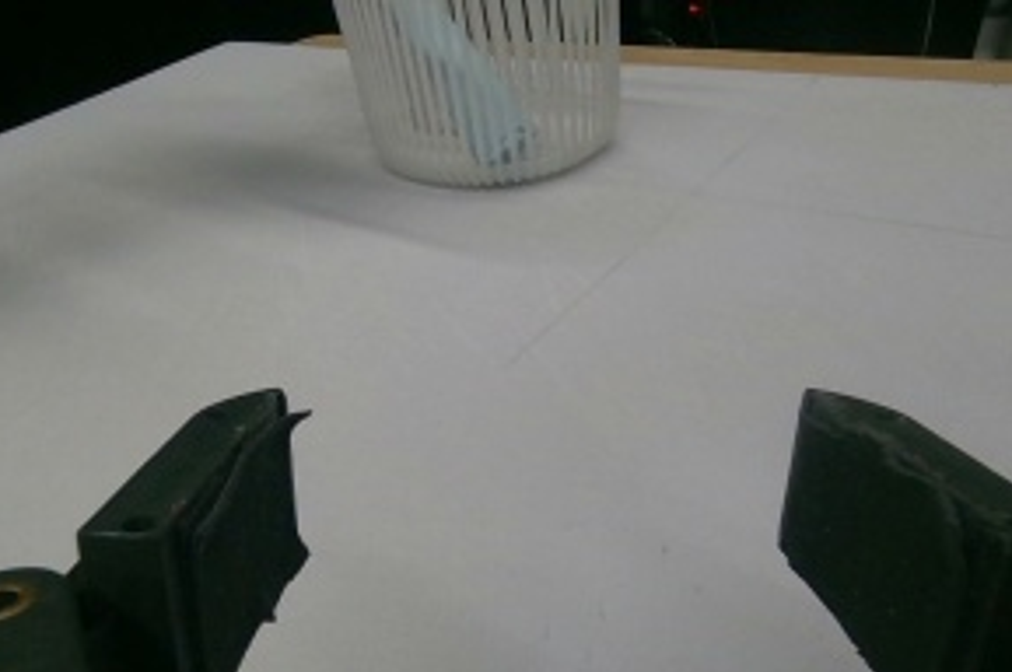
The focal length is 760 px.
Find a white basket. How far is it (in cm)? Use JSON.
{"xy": [488, 75], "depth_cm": 30.6}
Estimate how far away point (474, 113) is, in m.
0.315
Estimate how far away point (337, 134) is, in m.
0.432
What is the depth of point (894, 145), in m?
0.317
